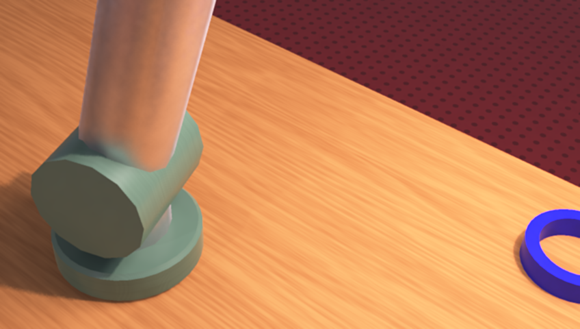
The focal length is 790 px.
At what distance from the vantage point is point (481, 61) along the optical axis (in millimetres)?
2197

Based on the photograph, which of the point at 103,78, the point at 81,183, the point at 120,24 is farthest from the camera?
the point at 81,183

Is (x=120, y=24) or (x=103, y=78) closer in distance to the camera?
(x=120, y=24)

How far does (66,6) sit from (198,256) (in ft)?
1.72

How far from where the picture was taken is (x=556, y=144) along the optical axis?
6.324 ft

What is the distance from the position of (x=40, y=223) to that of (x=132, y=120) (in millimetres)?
237

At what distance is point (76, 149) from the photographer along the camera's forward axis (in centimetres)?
63.8

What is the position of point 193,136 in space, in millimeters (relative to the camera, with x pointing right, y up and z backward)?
(-86, 25, -711)

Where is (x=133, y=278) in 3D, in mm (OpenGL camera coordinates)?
(-136, -99, -693)

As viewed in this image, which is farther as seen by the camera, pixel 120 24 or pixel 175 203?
pixel 175 203

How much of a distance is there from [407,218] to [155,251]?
260mm

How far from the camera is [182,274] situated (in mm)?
725

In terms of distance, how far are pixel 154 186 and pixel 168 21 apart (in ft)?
0.55

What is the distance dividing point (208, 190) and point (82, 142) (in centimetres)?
20.8

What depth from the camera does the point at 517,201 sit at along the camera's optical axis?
836 mm

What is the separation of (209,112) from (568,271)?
435 millimetres

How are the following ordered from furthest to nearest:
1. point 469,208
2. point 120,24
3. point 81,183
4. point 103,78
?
1. point 469,208
2. point 81,183
3. point 103,78
4. point 120,24

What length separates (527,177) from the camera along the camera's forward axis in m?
0.87

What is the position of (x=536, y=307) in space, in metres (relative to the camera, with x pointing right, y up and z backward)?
(0.226, -0.131, -0.728)

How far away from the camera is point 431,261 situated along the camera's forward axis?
0.77 m

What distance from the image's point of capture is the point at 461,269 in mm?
759

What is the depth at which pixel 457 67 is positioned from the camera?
2.17 metres

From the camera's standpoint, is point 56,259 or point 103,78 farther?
point 56,259
